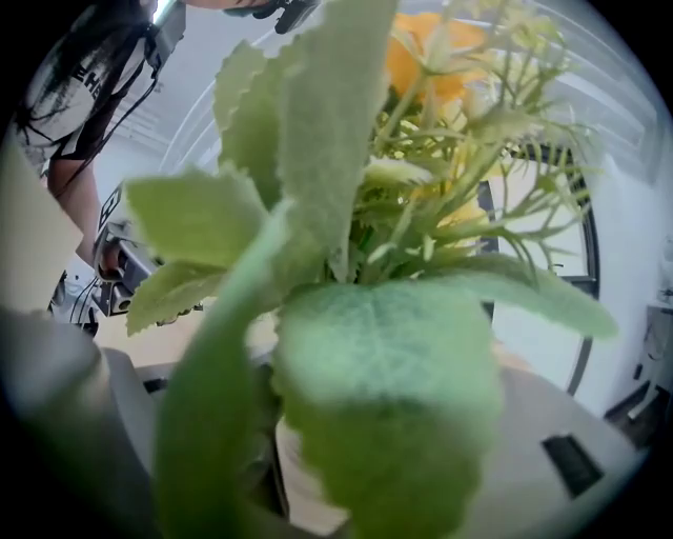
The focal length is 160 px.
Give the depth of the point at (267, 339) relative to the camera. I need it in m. 0.408 meters
